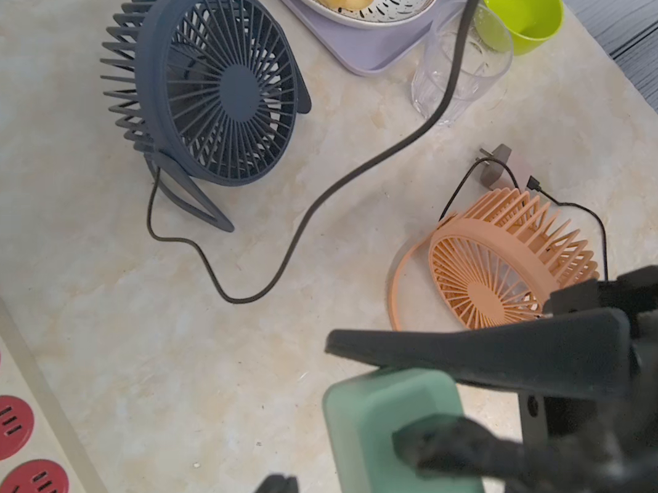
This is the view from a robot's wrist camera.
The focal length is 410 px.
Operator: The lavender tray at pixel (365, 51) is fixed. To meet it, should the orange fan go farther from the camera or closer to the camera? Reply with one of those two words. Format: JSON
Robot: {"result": "farther"}
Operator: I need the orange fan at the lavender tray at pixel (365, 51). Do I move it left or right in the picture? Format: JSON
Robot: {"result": "left"}
